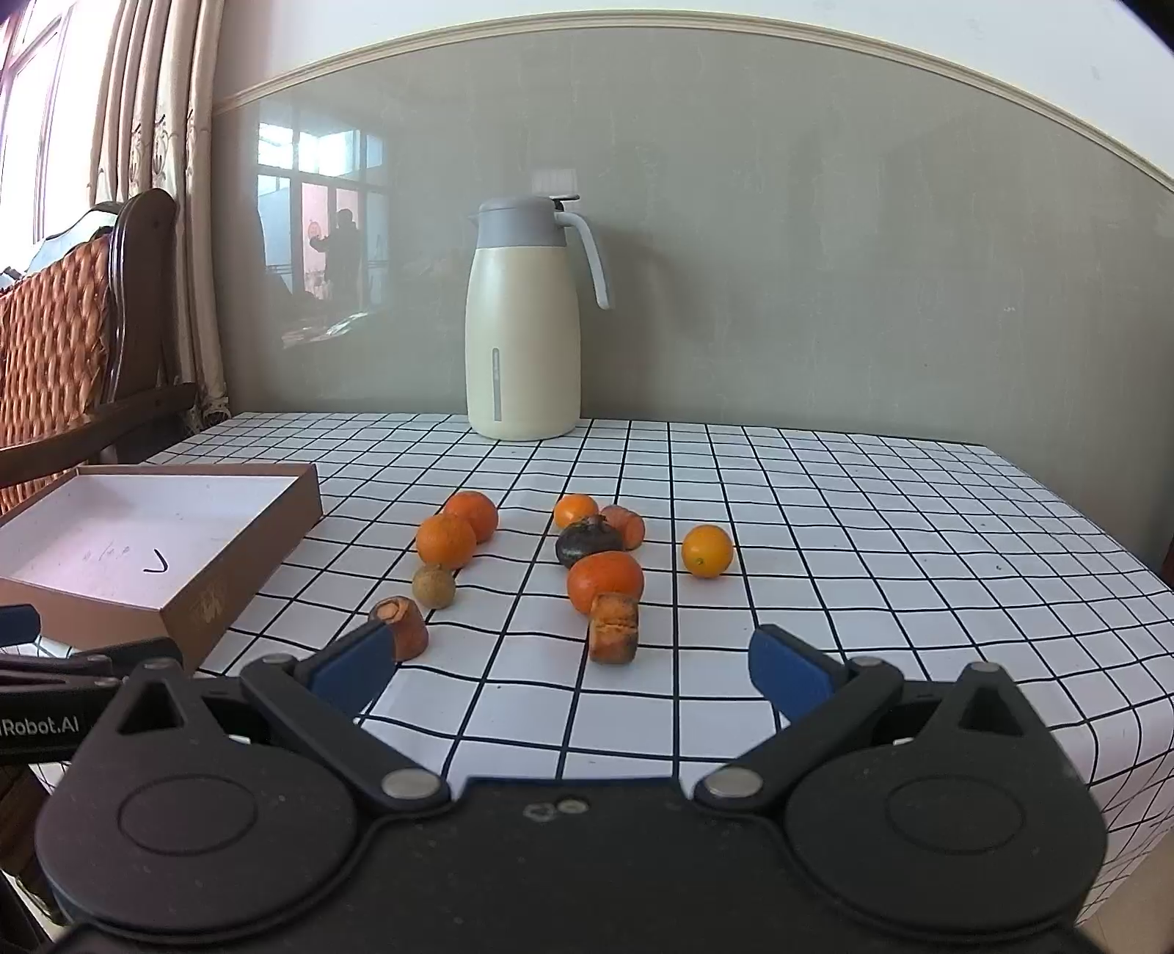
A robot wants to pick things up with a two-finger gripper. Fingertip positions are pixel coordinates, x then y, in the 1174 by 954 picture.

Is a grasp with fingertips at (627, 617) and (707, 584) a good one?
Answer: No

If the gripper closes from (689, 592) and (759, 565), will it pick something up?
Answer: No

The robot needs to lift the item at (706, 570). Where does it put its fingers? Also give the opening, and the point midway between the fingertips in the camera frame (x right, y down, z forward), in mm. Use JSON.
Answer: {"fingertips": [[668, 577], [739, 553]], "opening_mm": 60, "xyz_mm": [82, 42, 344]}

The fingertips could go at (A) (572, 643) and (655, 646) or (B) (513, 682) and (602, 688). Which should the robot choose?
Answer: A

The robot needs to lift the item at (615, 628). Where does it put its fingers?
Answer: [[569, 645], [657, 647]]

